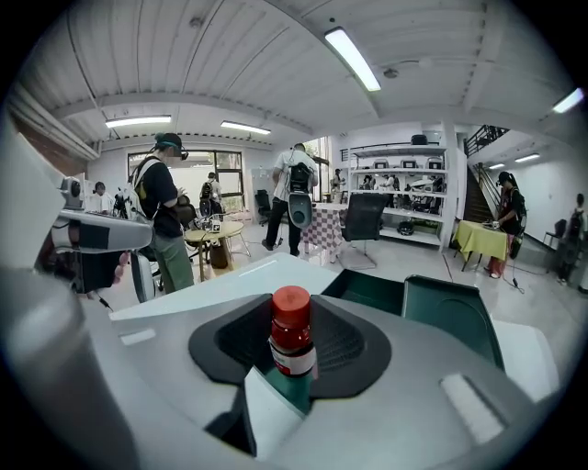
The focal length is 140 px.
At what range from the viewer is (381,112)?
229.9 centimetres

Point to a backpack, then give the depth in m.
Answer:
(296, 197), 1.752 m

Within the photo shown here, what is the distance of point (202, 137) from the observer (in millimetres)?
3230

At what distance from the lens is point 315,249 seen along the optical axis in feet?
7.963

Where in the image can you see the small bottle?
(292, 342)

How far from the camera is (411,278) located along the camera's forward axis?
7.98 inches

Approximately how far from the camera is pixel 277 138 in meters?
4.212

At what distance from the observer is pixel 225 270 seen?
1.314 metres

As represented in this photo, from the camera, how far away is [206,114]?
224.2cm

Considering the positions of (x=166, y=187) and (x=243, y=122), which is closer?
(x=166, y=187)

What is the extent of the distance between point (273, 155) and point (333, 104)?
3.277 metres

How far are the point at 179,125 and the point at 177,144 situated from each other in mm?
3052

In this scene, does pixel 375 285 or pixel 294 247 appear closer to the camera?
pixel 375 285

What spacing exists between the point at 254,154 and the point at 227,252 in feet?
14.947

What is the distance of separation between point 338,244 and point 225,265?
54.39 inches

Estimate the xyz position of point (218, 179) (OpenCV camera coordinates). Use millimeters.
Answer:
(-2487, -1667, 4197)

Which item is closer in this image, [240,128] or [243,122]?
[240,128]

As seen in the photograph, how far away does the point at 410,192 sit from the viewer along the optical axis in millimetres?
2014

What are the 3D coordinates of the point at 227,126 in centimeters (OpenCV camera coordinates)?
(-137.2, -217.5, 238.0)
